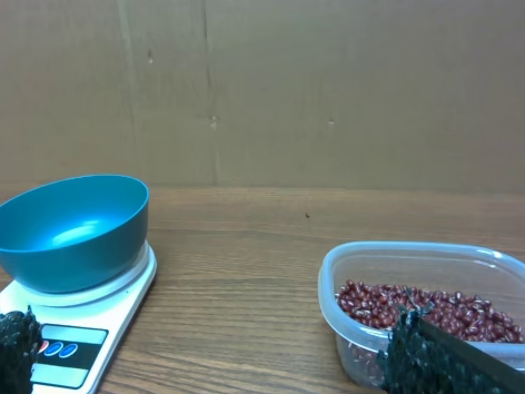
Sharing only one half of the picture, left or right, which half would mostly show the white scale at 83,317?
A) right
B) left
B
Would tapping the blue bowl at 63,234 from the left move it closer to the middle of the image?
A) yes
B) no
A
